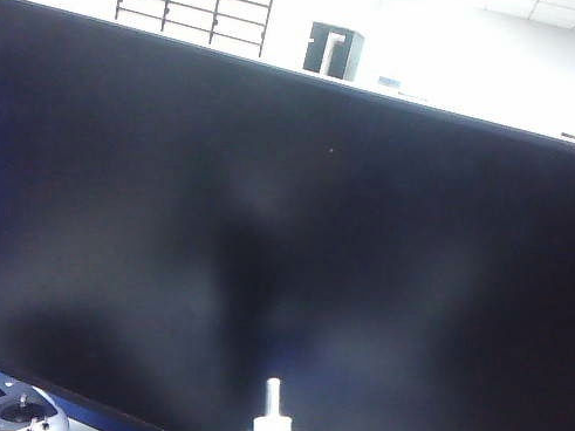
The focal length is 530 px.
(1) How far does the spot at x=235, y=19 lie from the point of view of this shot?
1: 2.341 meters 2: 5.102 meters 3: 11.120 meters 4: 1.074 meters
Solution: 2: 5.102 meters
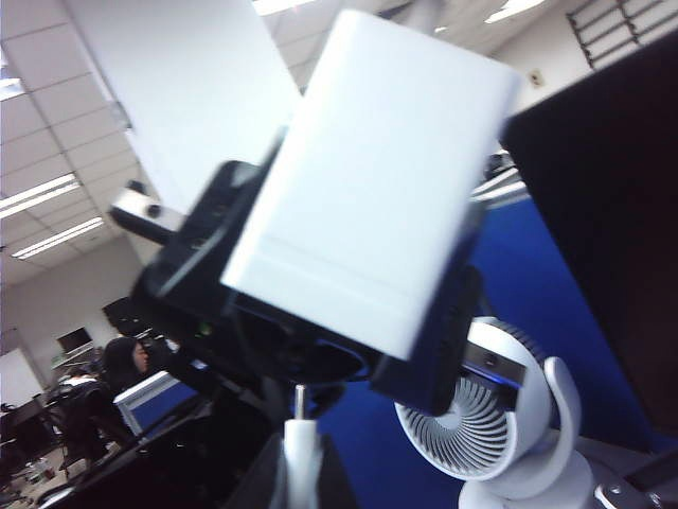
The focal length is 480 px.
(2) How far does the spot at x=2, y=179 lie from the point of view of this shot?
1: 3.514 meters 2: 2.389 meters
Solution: 1: 3.514 meters
